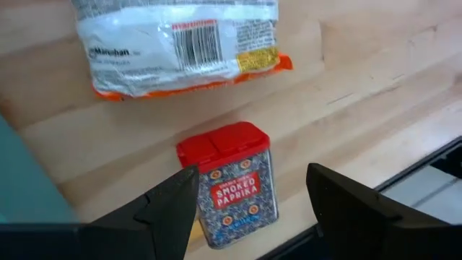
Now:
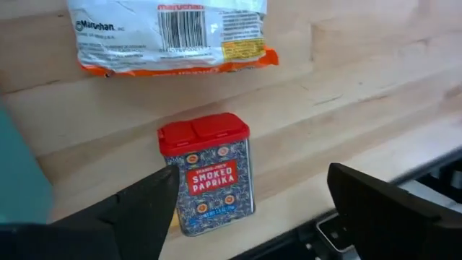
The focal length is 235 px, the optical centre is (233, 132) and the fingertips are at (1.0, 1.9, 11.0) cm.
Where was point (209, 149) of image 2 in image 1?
[231, 163]
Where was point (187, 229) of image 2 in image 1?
[214, 242]
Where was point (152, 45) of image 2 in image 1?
[168, 65]
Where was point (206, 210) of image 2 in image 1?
[231, 222]
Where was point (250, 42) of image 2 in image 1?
[264, 51]
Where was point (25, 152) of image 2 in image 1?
[46, 181]
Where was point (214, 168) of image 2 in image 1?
[237, 181]
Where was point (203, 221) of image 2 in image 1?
[230, 233]
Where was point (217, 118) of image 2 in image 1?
[234, 129]
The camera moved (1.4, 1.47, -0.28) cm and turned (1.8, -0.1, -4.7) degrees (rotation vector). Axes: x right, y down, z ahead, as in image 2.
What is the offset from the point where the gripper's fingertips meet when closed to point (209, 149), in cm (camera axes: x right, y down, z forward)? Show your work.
In image 1: (231, 163)
Lens distortion: small
With the camera's turn undone = (231, 163) rotated by (-1.8, 0.1, 4.7) degrees = (229, 170)
Shift in y = 170 − 149 = 21 px
Pixels from centre = 170 − 132 = 38 px
Depth = (focal length × move down − pixels from centre × move ahead) ÷ shift = (235 × 1.47 − 38 × (-0.28)) ÷ 21 = (345.45 − (-10.64)) ÷ 21 = 356.09 ÷ 21 = 17.0 cm
Right of the camera = (x − centre x) × depth ÷ focal length = (209 − 233) × 17.0 ÷ 235 = -1.7 cm
Down from the camera = (y − centre y) × depth ÷ focal length = (149 − 132) × 17.0 ÷ 235 = 1.2 cm
From the fingertips = (right, down, depth) − fingertips = (-1.7, 1.2, 17.0) − (1.0, 1.9, 11.0) = (-2.7, -0.7, 6.0) cm
Between the fingers? no
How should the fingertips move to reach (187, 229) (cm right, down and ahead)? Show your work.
In image 1: (214, 242)
Lens distortion: small
With the camera's turn undone = (214, 242) rotated by (-1.8, 0.1, 4.7) degrees = (205, 249)
Shift in y = 249 − 229 = 20 px
Pixels from centre = 249 − 132 = 117 px
Depth = (focal length × move down − pixels from centre × move ahead) ÷ shift = (235 × 1.47 − 117 × (-0.28)) ÷ 20 = (345.45 − (-32.76)) ÷ 20 = 378.21 ÷ 20 = 18.9 cm
Right of the camera = (x − centre x) × depth ÷ focal length = (187 − 233) × 18.9 ÷ 235 = -3.7 cm
Down from the camera = (y − centre y) × depth ÷ focal length = (229 − 132) × 18.9 ÷ 235 = 7.8 cm
From the fingertips = (right, down, depth) − fingertips = (-3.7, 7.8, 18.9) − (1.0, 1.9, 11.0) = (-4.7, 5.9, 7.9) cm
Between the fingers? no
